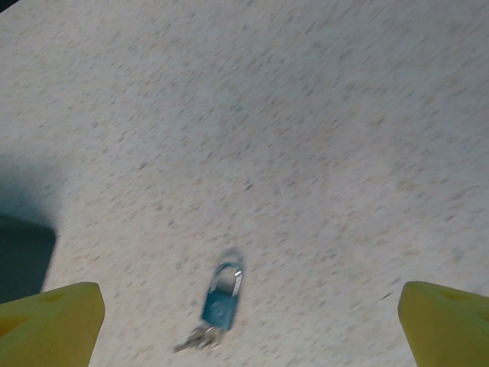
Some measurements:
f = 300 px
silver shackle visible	true
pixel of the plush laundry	no plush laundry in view
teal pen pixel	no teal pen visible
